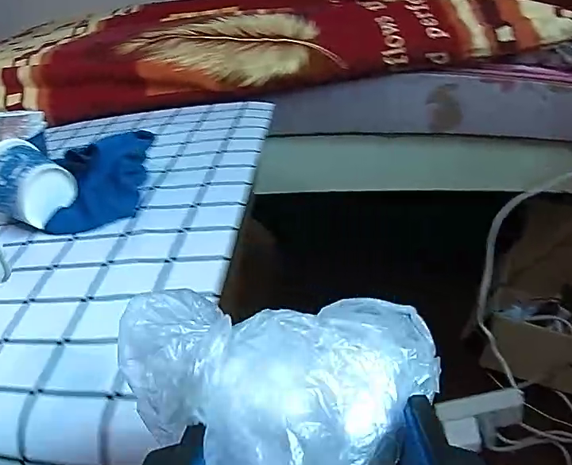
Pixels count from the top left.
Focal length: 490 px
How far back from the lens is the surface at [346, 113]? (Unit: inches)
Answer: The surface at [346, 113] has a depth from the camera of 27.7 in.
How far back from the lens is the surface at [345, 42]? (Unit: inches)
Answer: The surface at [345, 42] has a depth from the camera of 25.7 in.
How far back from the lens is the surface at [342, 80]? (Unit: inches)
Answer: The surface at [342, 80] has a depth from the camera of 26.6 in.
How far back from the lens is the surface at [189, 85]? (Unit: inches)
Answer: The surface at [189, 85] has a depth from the camera of 25.8 in.
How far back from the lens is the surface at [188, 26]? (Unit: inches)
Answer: The surface at [188, 26] has a depth from the camera of 28.1 in.
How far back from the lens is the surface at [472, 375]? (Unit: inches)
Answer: The surface at [472, 375] has a depth from the camera of 29.5 in.
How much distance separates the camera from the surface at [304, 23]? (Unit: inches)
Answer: By my estimate, the surface at [304, 23] is 26.5 in from the camera.
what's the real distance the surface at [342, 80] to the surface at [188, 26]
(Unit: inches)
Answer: From the surface at [342, 80] to the surface at [188, 26] it is 10.3 in.
